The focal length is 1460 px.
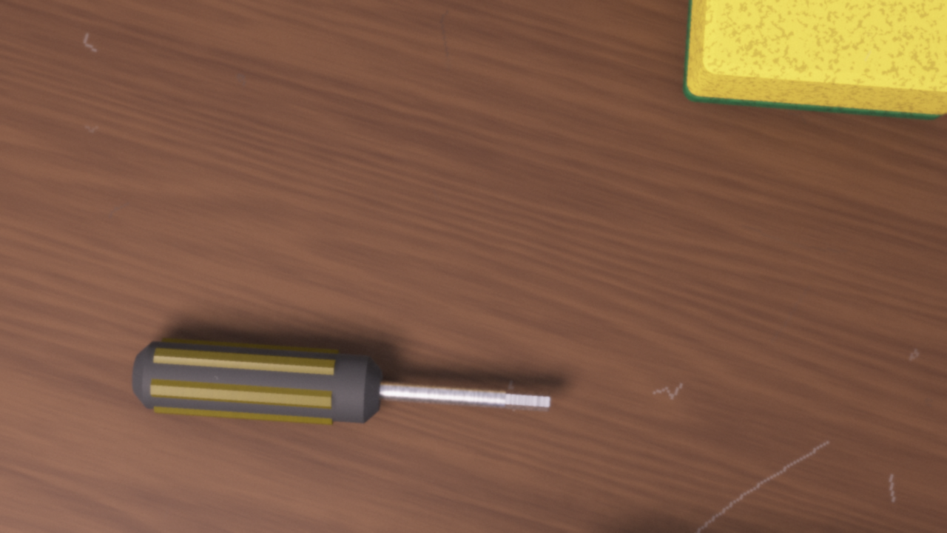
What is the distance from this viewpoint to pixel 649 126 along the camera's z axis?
338mm

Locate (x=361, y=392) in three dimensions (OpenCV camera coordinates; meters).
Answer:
(-0.024, 0.027, 0.317)

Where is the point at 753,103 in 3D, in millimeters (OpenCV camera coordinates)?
(64, -37, 333)

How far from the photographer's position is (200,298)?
33.5cm

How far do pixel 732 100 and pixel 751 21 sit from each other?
0.030 meters

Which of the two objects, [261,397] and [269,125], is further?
[269,125]

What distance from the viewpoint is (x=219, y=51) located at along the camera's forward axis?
1.114 ft

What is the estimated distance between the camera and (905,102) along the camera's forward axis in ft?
1.050

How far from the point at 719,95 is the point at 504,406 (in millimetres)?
85

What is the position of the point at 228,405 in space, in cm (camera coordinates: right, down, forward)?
(-5.4, 3.0, 32.0)

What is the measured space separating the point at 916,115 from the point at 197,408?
17.4cm

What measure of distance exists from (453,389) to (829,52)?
0.108 metres

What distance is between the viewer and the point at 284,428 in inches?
13.08

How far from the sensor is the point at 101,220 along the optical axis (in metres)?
0.336

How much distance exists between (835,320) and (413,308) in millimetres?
97

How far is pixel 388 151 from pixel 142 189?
0.057m

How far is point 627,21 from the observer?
1.115 feet

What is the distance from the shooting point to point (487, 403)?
0.323 m

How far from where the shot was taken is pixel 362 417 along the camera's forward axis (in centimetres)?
32.0
